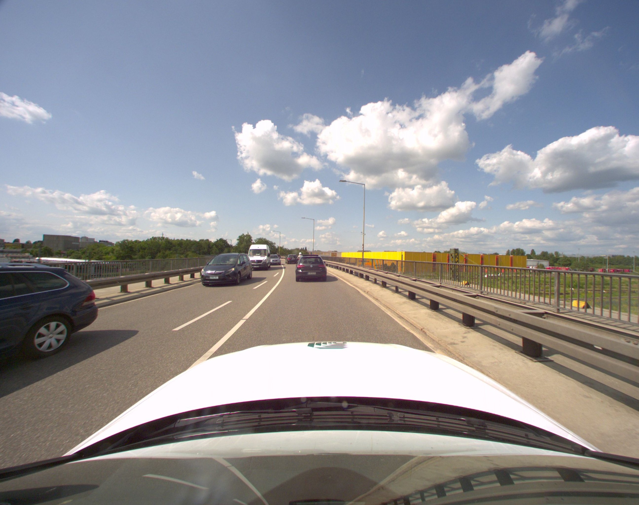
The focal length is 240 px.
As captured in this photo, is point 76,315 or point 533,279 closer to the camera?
point 76,315

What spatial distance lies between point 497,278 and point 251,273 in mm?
12786

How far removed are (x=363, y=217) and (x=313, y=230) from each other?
26.0m

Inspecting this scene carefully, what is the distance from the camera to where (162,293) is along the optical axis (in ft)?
32.1

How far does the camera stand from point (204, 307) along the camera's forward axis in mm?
7004

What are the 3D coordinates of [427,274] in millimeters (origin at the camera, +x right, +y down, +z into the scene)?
(5028, 1141, 11643)

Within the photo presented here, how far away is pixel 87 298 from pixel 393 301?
6.90m

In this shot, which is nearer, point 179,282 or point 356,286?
point 356,286

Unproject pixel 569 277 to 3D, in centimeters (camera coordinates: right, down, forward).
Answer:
(540, 58, 527)

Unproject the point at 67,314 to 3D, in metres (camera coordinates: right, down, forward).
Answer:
(-4.34, 1.06, 4.04)

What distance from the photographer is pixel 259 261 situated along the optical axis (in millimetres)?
22411

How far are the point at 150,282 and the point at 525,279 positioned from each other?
45.2ft

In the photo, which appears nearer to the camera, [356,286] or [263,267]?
[356,286]

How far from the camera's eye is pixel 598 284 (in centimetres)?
470

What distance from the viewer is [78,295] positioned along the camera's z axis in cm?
429

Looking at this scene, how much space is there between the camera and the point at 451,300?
14.9ft

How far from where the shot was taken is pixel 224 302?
7.65 meters

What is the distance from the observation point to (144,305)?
24.3 feet

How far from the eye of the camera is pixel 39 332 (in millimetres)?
3615

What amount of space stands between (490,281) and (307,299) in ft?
19.2

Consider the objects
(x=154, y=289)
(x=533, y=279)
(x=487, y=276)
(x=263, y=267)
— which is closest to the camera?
(x=533, y=279)

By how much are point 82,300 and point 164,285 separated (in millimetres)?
7650

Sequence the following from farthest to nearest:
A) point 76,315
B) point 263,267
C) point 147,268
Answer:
point 263,267
point 147,268
point 76,315
